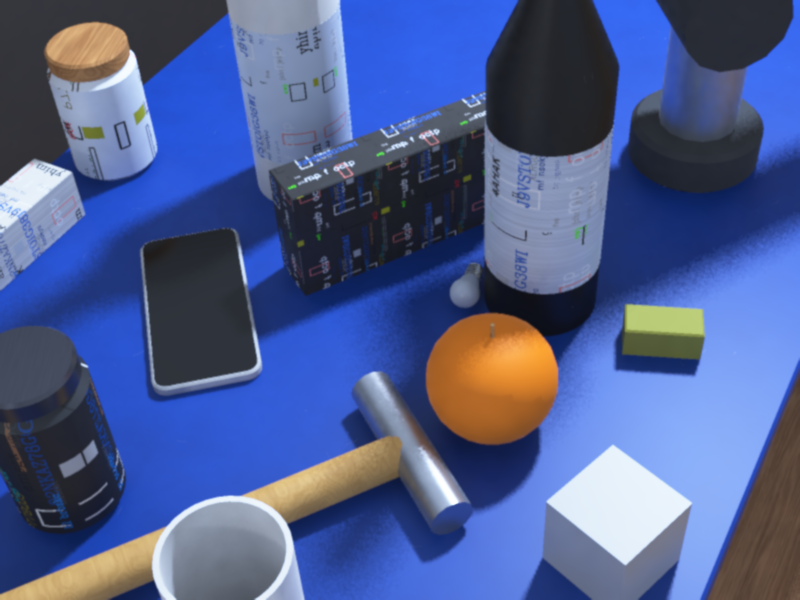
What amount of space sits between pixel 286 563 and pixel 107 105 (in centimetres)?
44.3

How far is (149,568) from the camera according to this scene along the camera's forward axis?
0.632 m

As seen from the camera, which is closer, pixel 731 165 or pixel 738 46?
pixel 738 46

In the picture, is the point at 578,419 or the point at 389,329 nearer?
the point at 578,419

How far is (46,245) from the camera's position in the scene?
848 millimetres

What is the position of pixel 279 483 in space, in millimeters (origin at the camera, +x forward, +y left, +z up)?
(661, 69, -105)

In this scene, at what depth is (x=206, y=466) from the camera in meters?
0.703

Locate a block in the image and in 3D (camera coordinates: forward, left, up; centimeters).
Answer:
[663,331], at (73.2, -16.7, -2.0)

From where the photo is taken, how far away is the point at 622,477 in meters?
0.617

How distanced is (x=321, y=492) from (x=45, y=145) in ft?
2.770

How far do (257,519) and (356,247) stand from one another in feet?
0.894

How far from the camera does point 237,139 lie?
3.067 feet

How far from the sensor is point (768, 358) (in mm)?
743

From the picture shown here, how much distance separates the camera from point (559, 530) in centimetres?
61.4

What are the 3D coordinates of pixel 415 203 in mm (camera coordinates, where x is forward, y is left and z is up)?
(799, -11, 67)

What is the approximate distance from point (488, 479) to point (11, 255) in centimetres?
38.0

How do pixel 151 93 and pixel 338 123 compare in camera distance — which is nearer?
pixel 338 123

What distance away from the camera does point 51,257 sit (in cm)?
84.4
